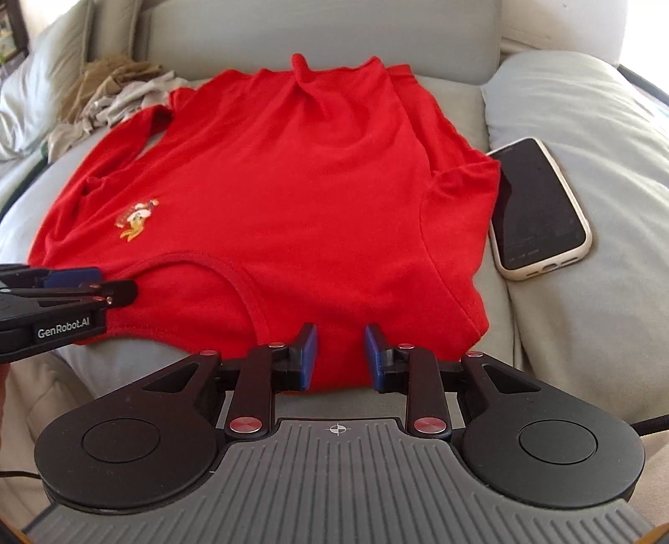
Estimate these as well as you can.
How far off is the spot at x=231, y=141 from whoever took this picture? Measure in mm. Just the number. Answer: 346
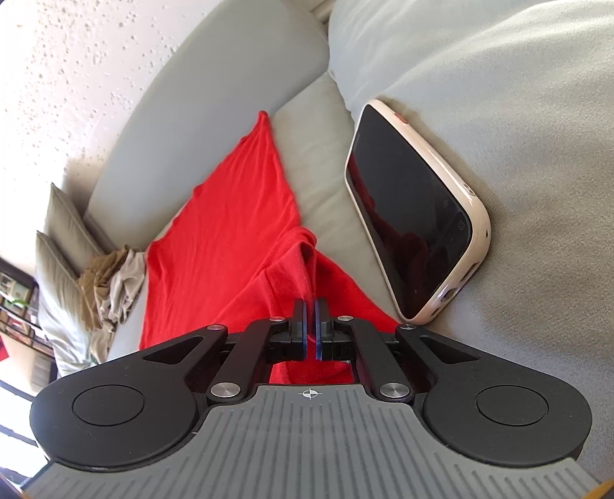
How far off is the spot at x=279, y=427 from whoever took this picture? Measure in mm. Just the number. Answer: 47
